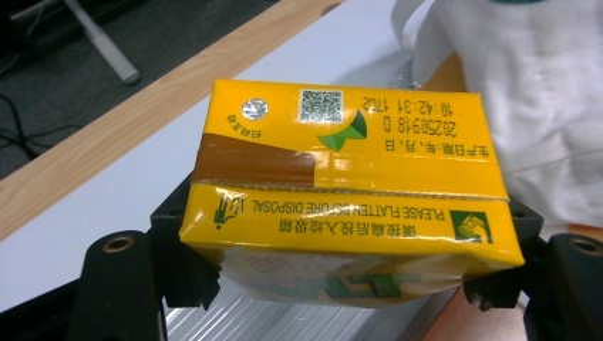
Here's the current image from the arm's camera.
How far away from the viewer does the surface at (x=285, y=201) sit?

About 67 mm.

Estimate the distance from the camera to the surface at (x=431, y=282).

About 84 mm.

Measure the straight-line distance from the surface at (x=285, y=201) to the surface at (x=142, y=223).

About 242 mm.

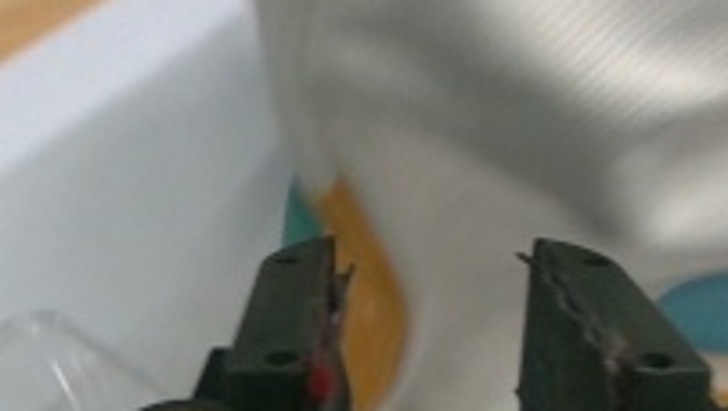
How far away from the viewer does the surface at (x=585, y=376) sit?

About 83 mm.

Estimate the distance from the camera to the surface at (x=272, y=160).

About 300 mm.

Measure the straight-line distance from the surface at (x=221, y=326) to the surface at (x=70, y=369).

About 48 mm.

